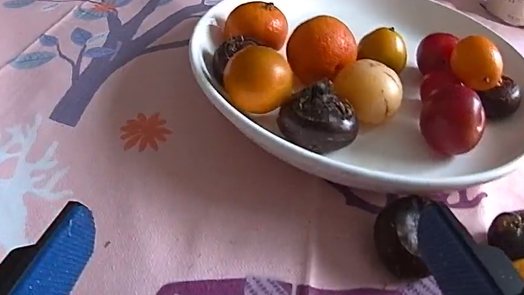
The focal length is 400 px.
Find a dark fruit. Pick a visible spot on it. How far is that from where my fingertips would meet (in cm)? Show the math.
Where the fingertips would meet: at (253, 199), depth: about 13.1 cm
Dark fruit: at (316, 120), depth: about 20.3 cm
Ahead = object depth - fingertip depth = 20.3 - 13.1 = 7.2 cm
Right of the fingertips: about 3.2 cm
Down from the fingertips: about -2.2 cm
Straight-line distance = sqrt(ahead^2 + right^2 + down^2) = sqrt(7.2^2 + 3.2^2 + (-2.2)^2) = 8.2 cm
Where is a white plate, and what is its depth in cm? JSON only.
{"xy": [388, 159], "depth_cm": 21.4}
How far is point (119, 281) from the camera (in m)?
0.160
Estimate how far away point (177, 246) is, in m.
0.177
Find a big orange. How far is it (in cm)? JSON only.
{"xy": [319, 47], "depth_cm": 24.4}
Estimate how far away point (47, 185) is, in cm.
20.0
